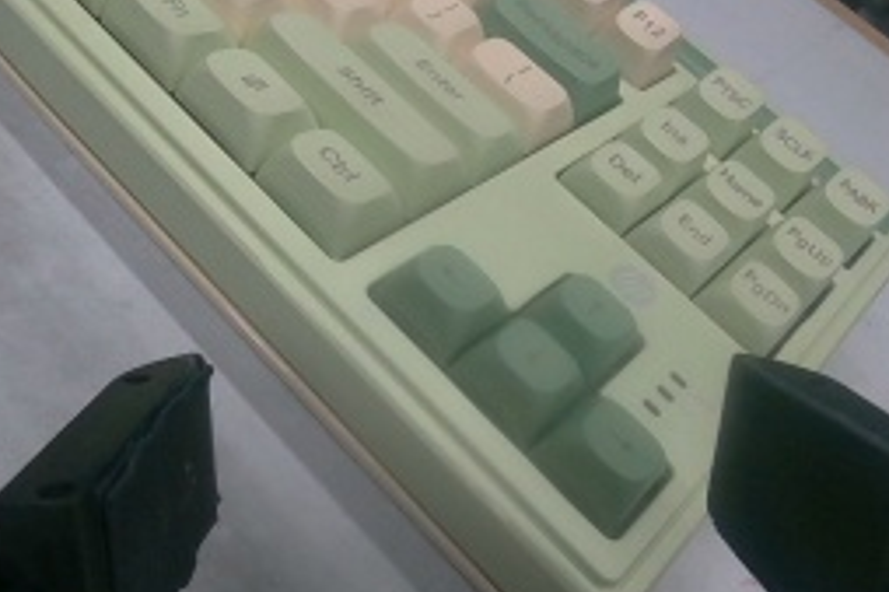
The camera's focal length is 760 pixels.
Does the width of the Ctrl key seen at (320,180) exceed 3.3 centimeters? -> no
What distance separates the Ctrl key seen at (320,180) from the camera in cm? Reply in plain English. -> Around 12.9 centimeters.
How far away does the keyboard sit from the point where this was shot in cm? Reply in plain English. -> 14.9 centimeters, roughly.
